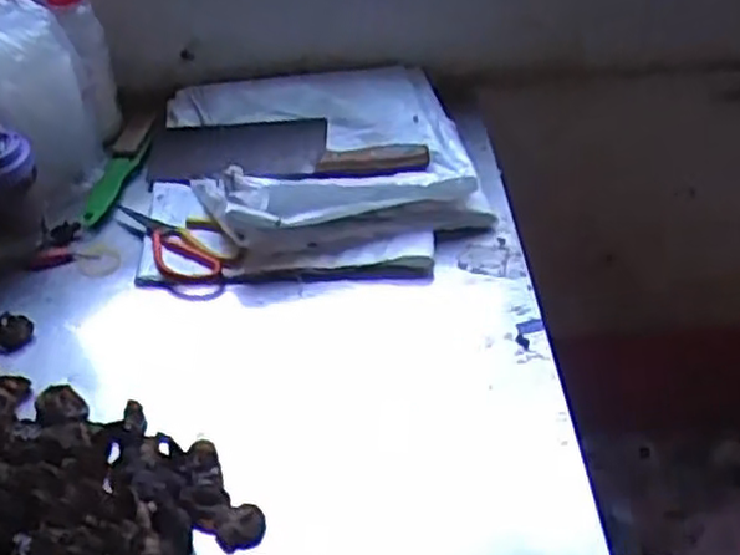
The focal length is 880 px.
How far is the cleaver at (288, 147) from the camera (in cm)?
101.5
